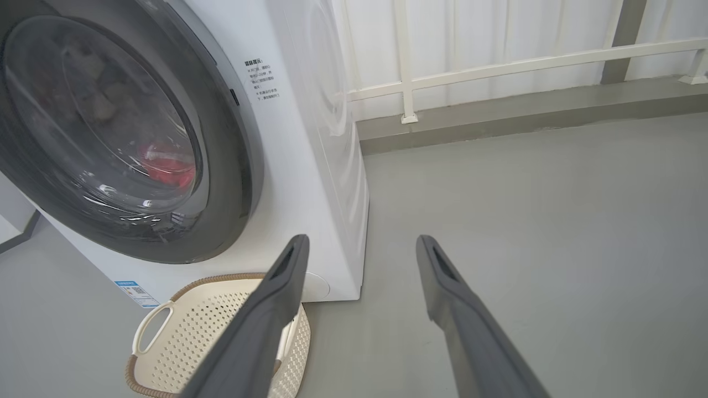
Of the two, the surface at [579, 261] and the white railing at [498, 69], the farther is the white railing at [498, 69].
